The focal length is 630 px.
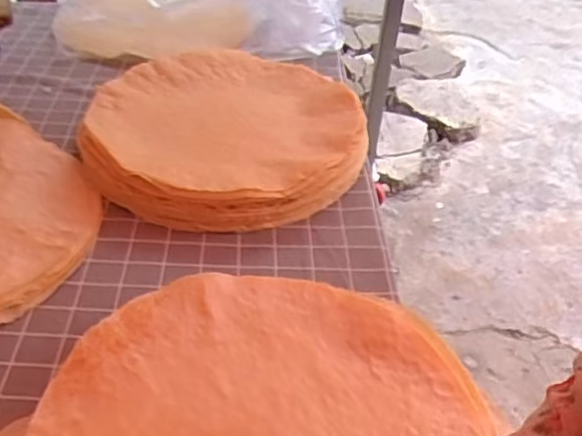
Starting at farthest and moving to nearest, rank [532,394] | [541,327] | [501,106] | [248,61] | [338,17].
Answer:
[501,106] > [541,327] > [532,394] > [338,17] > [248,61]

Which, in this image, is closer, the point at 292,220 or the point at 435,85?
the point at 292,220

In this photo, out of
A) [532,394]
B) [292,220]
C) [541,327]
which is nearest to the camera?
[292,220]

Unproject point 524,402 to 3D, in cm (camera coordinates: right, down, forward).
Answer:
(52.3, 41.5, 143.6)

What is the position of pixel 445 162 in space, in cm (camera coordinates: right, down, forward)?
(51.2, -18.4, 210.8)

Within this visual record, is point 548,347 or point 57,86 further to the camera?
point 548,347

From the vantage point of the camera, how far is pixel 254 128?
802mm

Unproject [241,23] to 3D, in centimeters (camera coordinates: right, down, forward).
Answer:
(-8.5, -33.0, 105.8)

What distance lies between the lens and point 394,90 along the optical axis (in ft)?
7.578

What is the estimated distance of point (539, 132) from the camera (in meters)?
2.309

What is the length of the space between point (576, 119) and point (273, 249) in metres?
2.051

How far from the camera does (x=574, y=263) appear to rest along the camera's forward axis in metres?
1.784

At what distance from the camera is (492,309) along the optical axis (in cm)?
163.3

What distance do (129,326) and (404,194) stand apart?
149.6 centimetres

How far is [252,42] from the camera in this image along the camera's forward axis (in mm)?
1084

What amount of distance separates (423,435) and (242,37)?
30.71 inches

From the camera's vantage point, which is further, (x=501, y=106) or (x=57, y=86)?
(x=501, y=106)

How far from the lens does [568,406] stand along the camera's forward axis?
34.4 cm

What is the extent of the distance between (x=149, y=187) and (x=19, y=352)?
8.87 inches

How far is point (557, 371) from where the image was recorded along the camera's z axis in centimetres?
151.4

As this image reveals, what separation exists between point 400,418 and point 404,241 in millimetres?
1310

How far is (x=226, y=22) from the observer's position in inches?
41.88

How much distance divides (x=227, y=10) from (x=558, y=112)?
1.768 m
